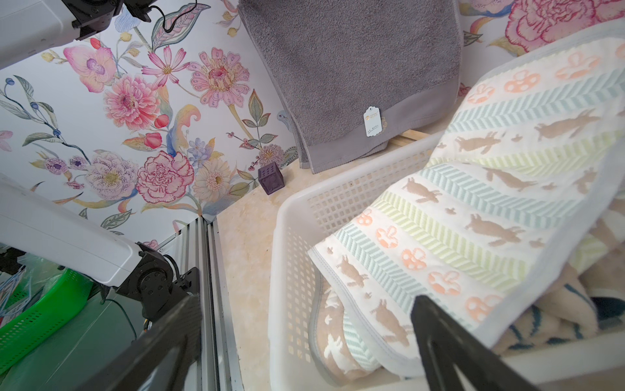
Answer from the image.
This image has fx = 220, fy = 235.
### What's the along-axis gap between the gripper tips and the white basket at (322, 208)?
25.6 centimeters

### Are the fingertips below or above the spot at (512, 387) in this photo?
above

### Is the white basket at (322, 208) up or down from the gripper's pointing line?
down

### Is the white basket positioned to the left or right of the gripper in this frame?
right

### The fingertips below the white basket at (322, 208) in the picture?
yes

